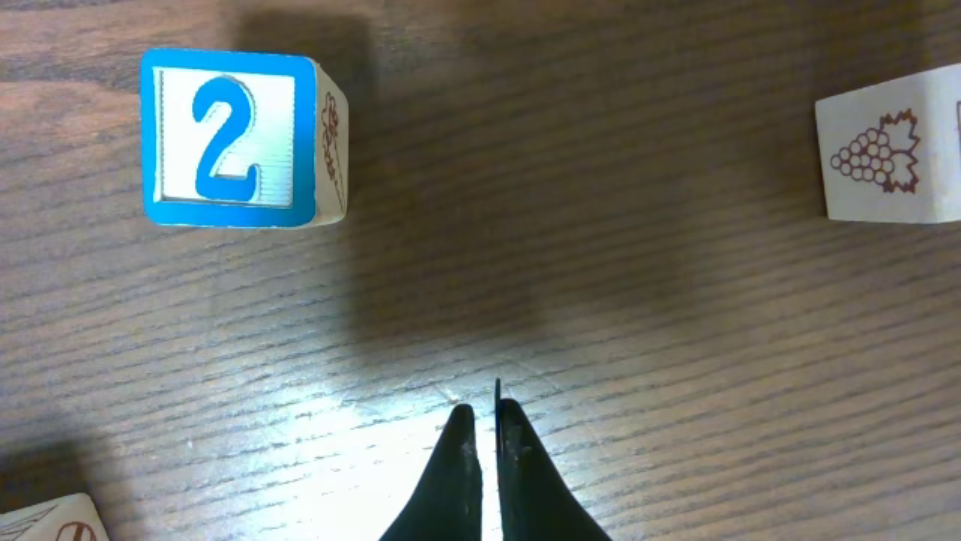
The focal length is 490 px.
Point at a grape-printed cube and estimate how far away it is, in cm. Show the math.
Pixel: (889, 137)
Edge pixels: (888, 83), (888, 221)
Size in the image = 221 - 83 = 138 px
Actual size ≈ 2.9 cm
Depth = focal length × actual size / size in the image = 490 × 2.9 / 138 = 10.3 cm
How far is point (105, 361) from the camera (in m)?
0.115
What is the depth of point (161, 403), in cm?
11.7
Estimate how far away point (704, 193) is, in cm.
12.1
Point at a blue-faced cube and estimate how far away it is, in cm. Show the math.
Pixel: (242, 110)
Edge pixels: (244, 53), (244, 227)
Size in the image = 227 - 53 = 174 px
Actual size ≈ 3.0 cm
Depth = focal length × actual size / size in the image = 490 × 3.0 / 174 = 8.4 cm
